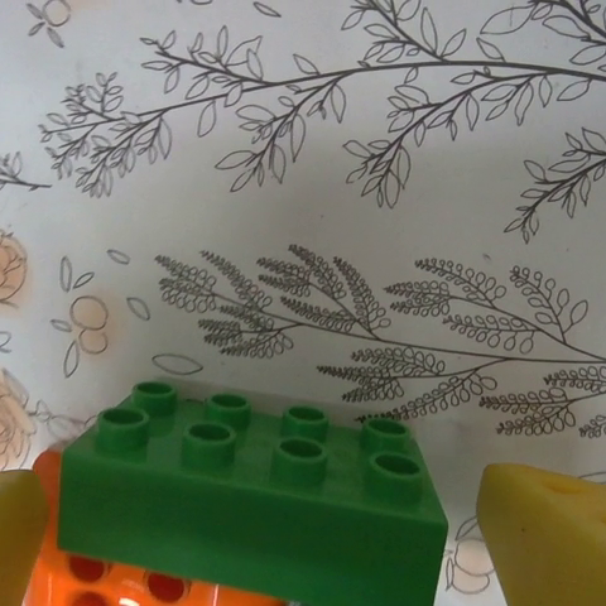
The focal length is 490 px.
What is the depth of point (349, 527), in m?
0.077
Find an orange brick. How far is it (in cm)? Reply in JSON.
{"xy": [107, 581], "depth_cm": 9.6}
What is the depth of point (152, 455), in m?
0.085
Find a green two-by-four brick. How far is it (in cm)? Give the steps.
Pixel: (253, 499)
Edges: (62, 455), (446, 532)
Size in pixels = sqrt((446 - 62)^2 + (532 - 455)^2) = 392 px
Real size ≈ 6.3 cm
Distance = focal length * real size / size in pixels = 490 * 6.3 / 392 = 7.9 cm
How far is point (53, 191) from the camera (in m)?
0.109
